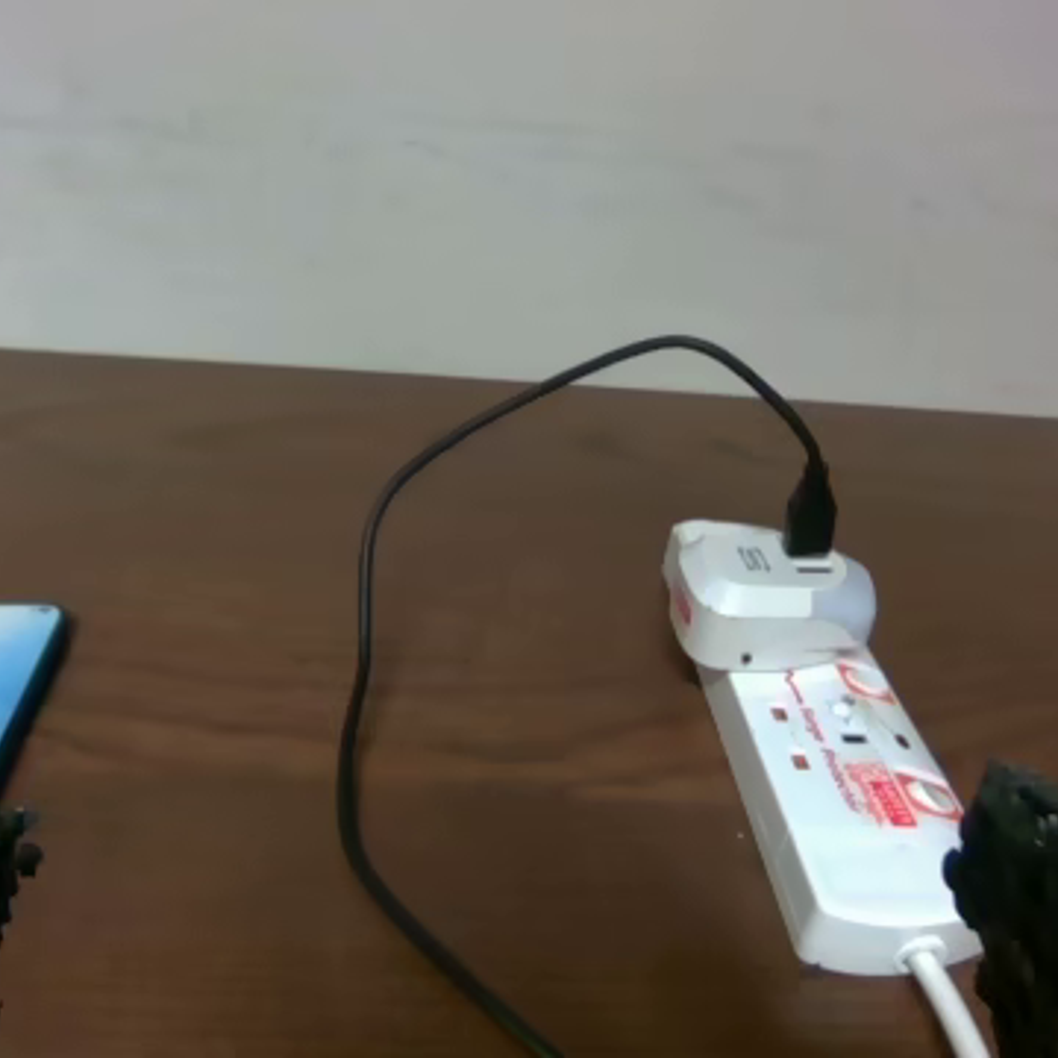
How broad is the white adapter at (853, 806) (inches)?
2.5

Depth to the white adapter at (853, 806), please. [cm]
29.2

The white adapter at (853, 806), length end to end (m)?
0.153

